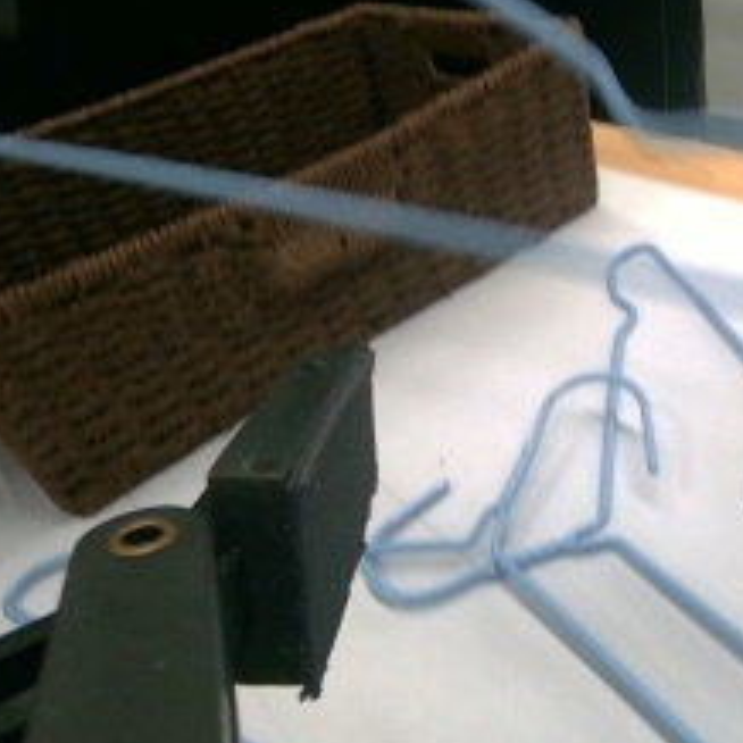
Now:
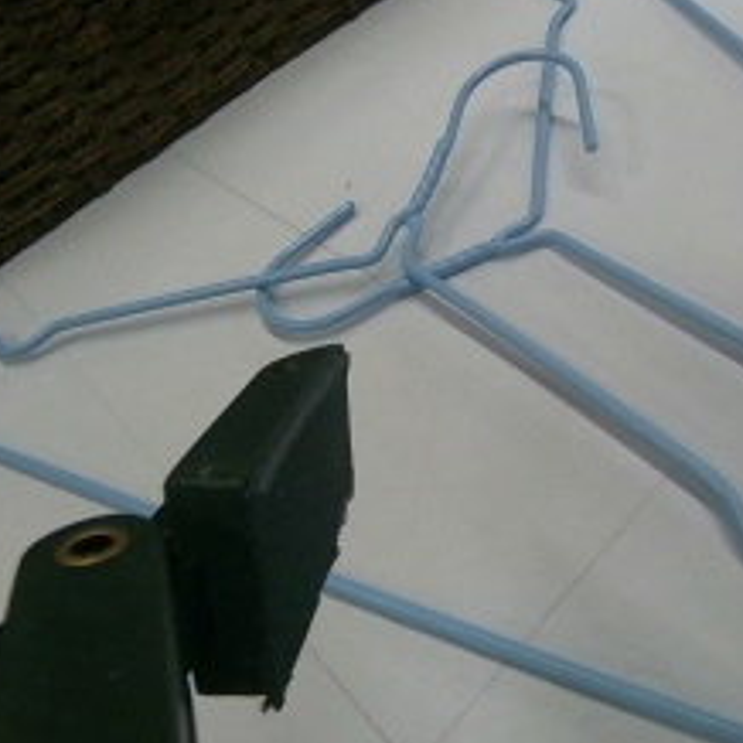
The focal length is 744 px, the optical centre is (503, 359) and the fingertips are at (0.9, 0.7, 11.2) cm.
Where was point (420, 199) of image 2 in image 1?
[509, 495]
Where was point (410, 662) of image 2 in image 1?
out of view
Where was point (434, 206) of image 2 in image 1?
[518, 500]
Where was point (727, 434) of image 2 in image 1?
out of view
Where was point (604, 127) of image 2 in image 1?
[662, 443]
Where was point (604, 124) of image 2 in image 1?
[662, 439]
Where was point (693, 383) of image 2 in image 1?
[734, 703]
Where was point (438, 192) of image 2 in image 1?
[523, 488]
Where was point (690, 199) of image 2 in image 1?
[733, 523]
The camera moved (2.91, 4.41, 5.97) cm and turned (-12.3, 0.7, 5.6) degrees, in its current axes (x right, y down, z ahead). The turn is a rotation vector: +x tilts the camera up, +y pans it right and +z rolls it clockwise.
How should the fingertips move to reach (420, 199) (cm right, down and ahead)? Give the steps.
Match in image 1: (509, 495)
Lens distortion: small
With the camera's turn undone = (509, 495) rotated by (12.3, -0.7, -5.6) degrees = (505, 333)
Parallax in y = 333 - 199 = 134 px
Pixels from centre = 333 - 359 = -26 px
Depth = (focal length * move down - pixels from centre * move ahead) / parallax = (744 * 4.41 - (-26) * 5.97) / 134 = (3281.04 - (-155.22)) / 134 = 3436.26 / 134 = 25.6 cm
Right of the camera = (x - centre x) * depth / focal length = (420 - 503) * 25.6 / 744 = -2.9 cm
Down from the camera = (y - centre y) * depth / focal length = (199 - 359) * 25.6 / 744 = -5.5 cm
From the fingertips = (right, down, depth) - fingertips = (-2.9, -5.5, 25.6) - (0.9, 0.7, 11.2) = (-3.8, -6.2, 14.4) cm
Would the fingertips close on that exact spot? no
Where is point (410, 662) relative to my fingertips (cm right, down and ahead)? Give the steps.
Match in image 1: out of view, so can't triangulate
Estimated depth: about 17.0 cm
Right of the camera = (x - centre x) * depth / focal length = (410 - 503) * 17.0 / 744 = -2.1 cm
Down from the camera = (y - centre y) * depth / focal length = (662 - 359) * 17.0 / 744 = 6.9 cm
From the fingertips = (right, down, depth) - fingertips = (-2.1, 6.9, 17.0) - (0.9, 0.7, 11.2) = (-3.0, 6.2, 5.8) cm
Would the fingertips close on that exact spot? no
